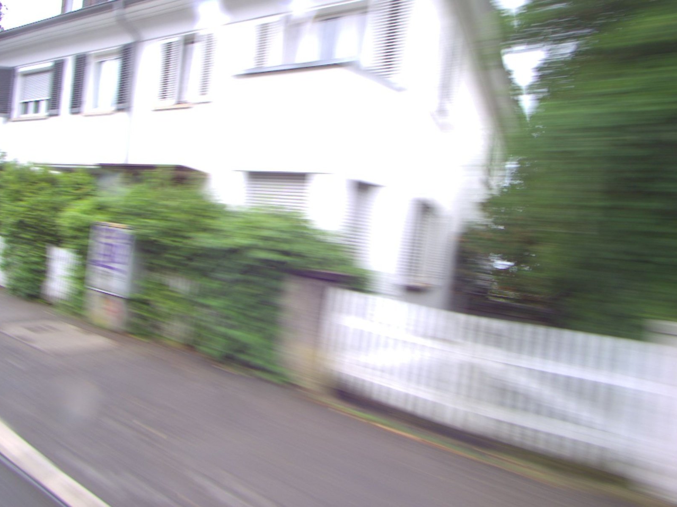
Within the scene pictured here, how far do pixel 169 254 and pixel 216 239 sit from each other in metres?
0.89

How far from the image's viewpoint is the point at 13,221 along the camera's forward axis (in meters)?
7.26

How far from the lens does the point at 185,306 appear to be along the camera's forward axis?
17.5ft

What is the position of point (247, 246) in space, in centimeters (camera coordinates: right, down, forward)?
(-107, -8, 483)

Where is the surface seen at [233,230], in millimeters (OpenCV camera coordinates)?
(-1254, -269, 4910)

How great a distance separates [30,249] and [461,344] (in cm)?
776

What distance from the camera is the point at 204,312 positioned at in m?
5.32

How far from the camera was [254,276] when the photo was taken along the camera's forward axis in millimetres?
4827

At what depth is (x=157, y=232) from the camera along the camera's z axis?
5.41 meters

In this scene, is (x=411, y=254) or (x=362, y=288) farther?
(x=411, y=254)

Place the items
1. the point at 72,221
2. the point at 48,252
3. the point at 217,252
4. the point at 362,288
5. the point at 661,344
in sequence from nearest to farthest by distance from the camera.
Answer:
the point at 661,344
the point at 362,288
the point at 217,252
the point at 72,221
the point at 48,252

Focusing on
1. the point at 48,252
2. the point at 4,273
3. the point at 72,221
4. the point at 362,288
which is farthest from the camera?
the point at 4,273

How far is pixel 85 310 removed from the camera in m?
6.30

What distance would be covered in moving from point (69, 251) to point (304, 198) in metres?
4.21

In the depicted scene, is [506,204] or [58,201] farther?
[58,201]

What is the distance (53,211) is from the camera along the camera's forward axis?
24.4ft

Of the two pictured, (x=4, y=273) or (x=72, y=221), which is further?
(x=4, y=273)

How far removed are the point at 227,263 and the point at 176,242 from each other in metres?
0.86

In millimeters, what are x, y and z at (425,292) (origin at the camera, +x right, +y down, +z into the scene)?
(1711, 749, 8350)

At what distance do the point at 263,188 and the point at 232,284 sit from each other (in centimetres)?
256

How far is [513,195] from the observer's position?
11.5 ft

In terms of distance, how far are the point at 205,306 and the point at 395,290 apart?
305 centimetres

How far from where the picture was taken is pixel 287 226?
4.95m
